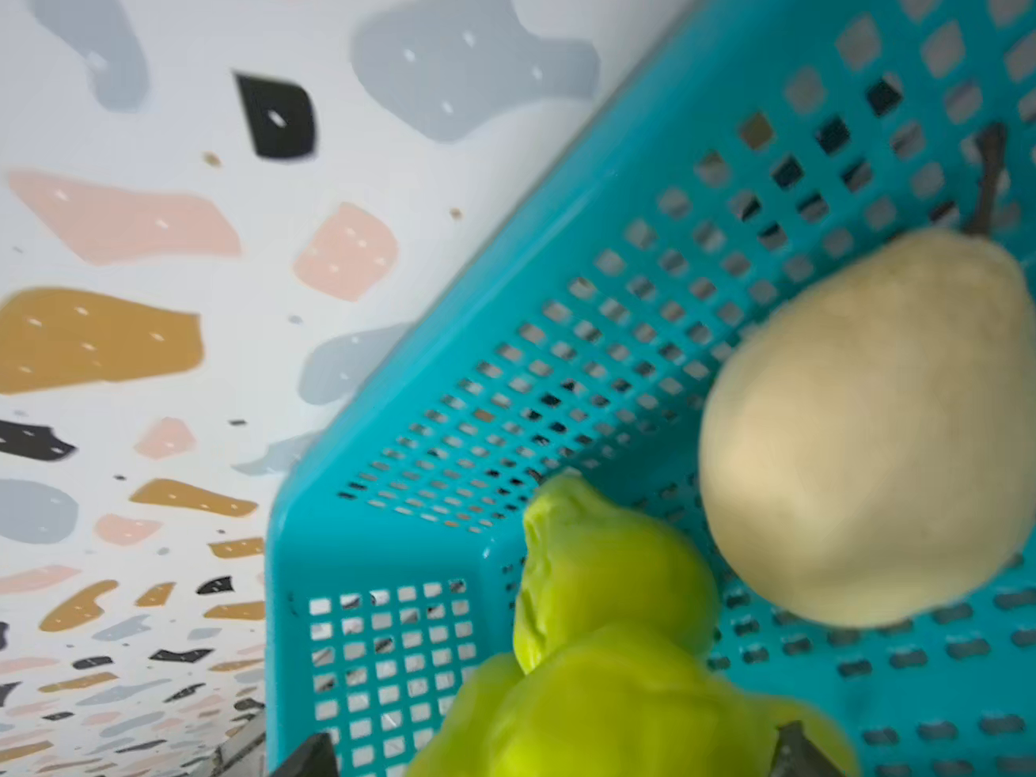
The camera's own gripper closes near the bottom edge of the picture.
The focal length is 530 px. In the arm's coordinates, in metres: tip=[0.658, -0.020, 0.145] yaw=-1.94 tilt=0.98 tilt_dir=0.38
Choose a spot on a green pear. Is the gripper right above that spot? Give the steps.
Green pear: pixel (614, 775)
Where the gripper would land: (690, 715)
Gap right in the picture ~ -0.011 m
Gap up in the picture ~ -0.012 m
Picture right, in the arm's axes = (cos(yaw), sin(yaw)) = (cos(-1.94), sin(-1.94)) = (-0.361, -0.933)
Picture up, in the arm's axes = (-sin(yaw), cos(yaw)) = (0.933, -0.361)
Move = gap right * picture right + gap up * picture up = -0.011 * (-0.361, -0.933) + (-0.012) * (0.933, -0.361) = (-0.007, 0.015) m
Target = tip + move = (0.658, -0.020) + (-0.007, 0.015) = (0.651, -0.005) m
Length of the move = sqrt((-0.007)**2 + 0.015**2) = 0.017 m
Lined up (within 0.02 m)? 0.017 < 0.02, so yes
